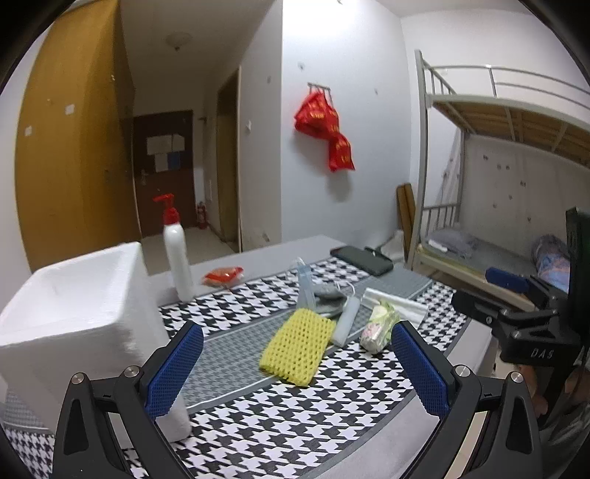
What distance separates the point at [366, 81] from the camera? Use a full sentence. The distance between the lens and the point at [366, 81] is 1.48 metres.
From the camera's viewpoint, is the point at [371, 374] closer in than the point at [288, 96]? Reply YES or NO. YES
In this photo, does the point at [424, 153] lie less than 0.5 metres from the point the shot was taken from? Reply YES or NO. NO
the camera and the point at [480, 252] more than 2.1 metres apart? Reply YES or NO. NO
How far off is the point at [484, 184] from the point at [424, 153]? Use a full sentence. Measured point to point, the point at [424, 153] and the point at [484, 184] are 1.04 metres apart.
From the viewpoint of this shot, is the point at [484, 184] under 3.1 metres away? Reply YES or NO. YES
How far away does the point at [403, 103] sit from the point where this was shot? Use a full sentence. In this image, the depth of the point at [403, 103] is roughly 1.81 metres.
